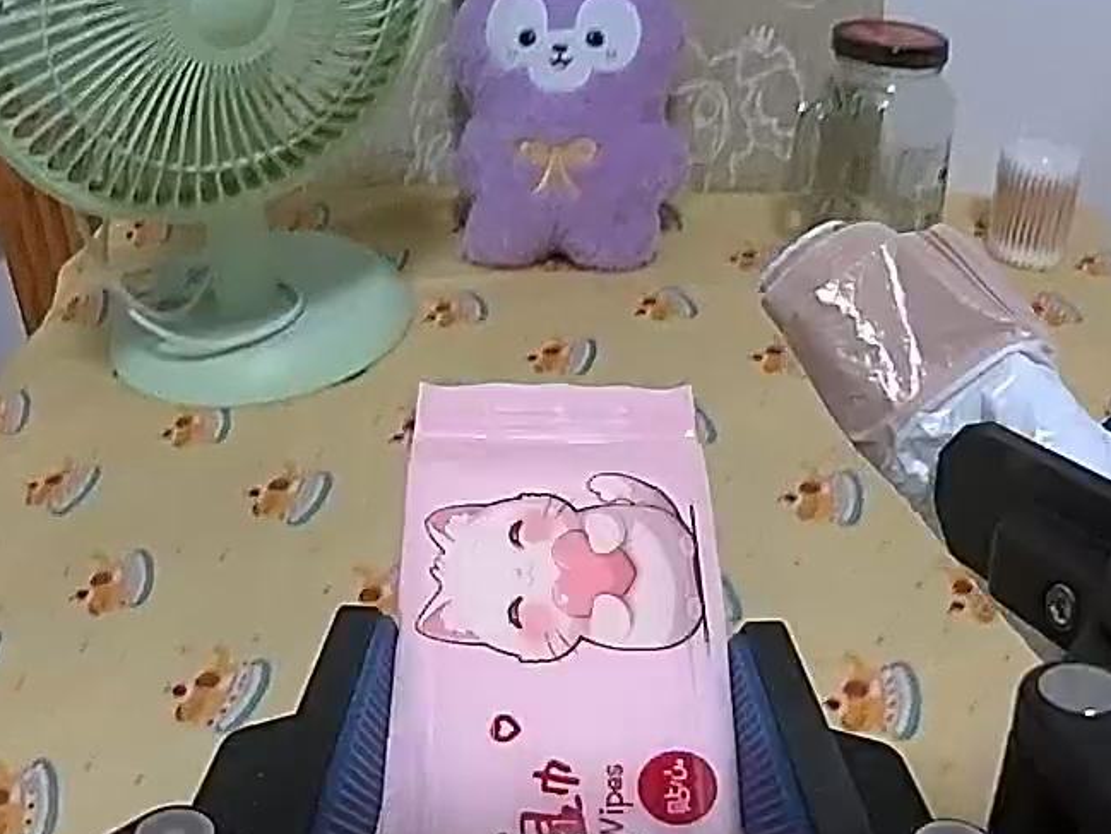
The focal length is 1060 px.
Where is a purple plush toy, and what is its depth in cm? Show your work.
Position in the image: (564, 23)
Opposite edges: (466, 93), (668, 87)
Size in pixels = √((668 − 466)² + (93 − 87)²) = 202 px
Physical size ≈ 11.9 cm
Distance from the camera = focal length × physical size / size in pixels = 1060 × 11.9 / 202 = 62.4 cm
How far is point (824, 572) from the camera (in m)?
0.41
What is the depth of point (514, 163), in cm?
60.5
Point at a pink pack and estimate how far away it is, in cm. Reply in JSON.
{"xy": [564, 788], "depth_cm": 10.8}
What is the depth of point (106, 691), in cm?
35.5
